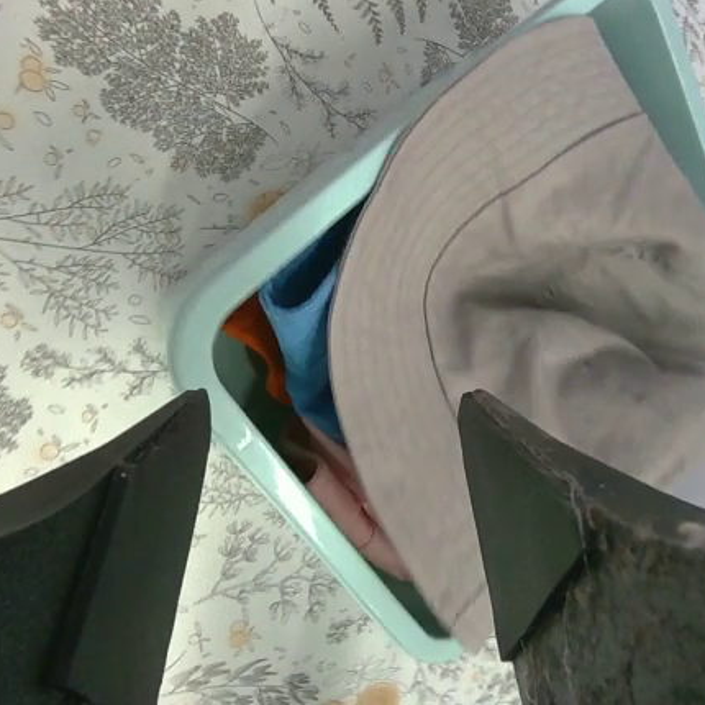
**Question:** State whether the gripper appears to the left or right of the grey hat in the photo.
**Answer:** Left

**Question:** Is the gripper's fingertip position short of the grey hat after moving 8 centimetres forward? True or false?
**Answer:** True

